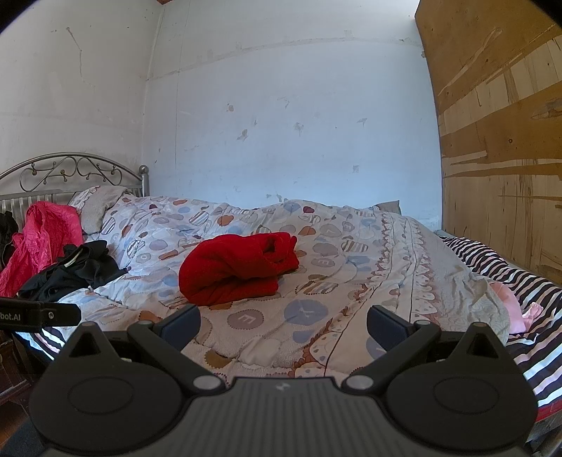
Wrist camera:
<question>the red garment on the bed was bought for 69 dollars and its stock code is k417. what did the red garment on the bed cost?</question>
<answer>69 dollars</answer>
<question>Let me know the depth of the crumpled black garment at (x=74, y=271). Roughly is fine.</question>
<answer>It's about 0.54 m away.</answer>
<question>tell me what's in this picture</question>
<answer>a bedroom seen from behind a black gripper, with a bed that has a patterned cover, some clothes lying around, and a wooden surface on the right.</answer>
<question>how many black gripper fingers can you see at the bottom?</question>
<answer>two</answer>
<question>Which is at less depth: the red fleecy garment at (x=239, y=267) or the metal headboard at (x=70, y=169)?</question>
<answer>The red fleecy garment, I think.</answer>
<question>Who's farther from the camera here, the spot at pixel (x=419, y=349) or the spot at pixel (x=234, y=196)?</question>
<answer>The spot at pixel (x=234, y=196) sits farther back.</answer>
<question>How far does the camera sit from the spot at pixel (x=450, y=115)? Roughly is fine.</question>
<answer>1.16 m.</answer>
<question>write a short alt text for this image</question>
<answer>a robot gripper facing a bed with a crumpled red garment on it.</answer>
